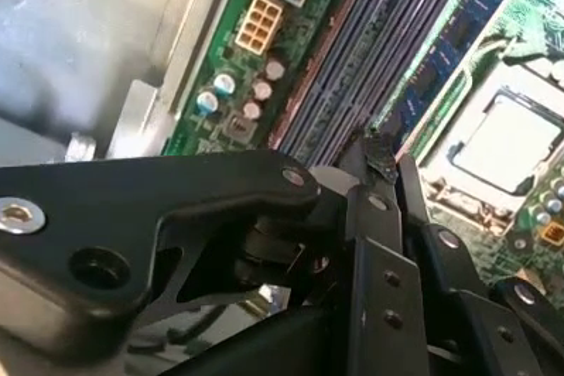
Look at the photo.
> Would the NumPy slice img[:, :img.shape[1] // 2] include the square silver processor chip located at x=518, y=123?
no
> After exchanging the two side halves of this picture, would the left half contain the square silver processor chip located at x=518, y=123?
yes
